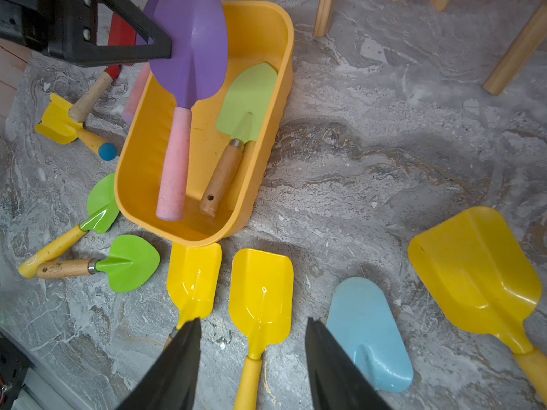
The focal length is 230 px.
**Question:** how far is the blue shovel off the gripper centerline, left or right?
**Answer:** Right by 0.099m

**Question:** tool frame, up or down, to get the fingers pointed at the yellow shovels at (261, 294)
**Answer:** Down

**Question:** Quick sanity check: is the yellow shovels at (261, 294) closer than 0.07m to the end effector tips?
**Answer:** Nope

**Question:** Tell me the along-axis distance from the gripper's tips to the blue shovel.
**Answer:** 0.075m

